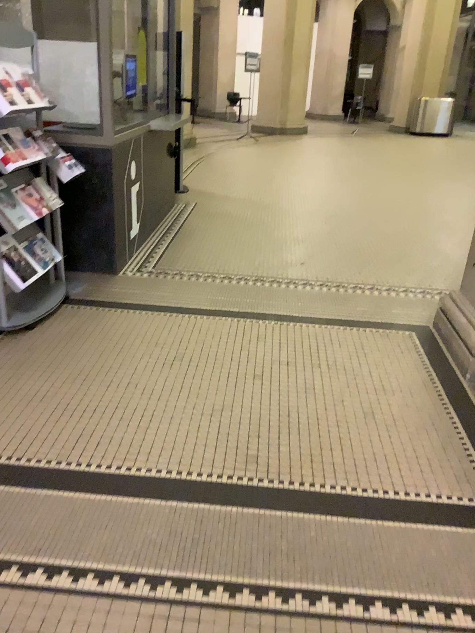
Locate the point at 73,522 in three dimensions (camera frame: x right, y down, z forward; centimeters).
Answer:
(-56, 71, 189)

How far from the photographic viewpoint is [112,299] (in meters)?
3.70

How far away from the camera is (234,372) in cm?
290

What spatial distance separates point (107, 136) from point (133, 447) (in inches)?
94.8

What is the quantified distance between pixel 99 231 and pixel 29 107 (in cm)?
126

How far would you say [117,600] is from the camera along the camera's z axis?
1.63 metres

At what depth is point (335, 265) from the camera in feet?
15.0

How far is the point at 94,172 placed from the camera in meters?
3.92

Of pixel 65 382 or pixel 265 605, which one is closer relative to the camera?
pixel 265 605

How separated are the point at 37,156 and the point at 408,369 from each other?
2378mm

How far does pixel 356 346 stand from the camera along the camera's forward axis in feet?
10.7

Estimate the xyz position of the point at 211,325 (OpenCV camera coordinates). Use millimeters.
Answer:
(-161, 54, 3394)

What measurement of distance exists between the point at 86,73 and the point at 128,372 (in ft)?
6.92

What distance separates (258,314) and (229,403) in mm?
1045

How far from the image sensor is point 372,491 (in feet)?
6.92

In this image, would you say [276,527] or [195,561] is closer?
[195,561]

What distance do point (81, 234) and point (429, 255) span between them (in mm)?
2943

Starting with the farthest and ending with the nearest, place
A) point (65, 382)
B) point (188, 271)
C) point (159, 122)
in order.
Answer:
point (159, 122) → point (188, 271) → point (65, 382)

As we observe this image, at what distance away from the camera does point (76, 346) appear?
10.0 ft

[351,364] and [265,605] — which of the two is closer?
[265,605]

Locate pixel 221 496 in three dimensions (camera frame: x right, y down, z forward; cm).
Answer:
(-6, 67, 205)

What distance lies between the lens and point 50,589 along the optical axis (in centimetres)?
164

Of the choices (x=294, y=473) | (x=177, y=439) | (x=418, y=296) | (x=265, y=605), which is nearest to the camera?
(x=265, y=605)
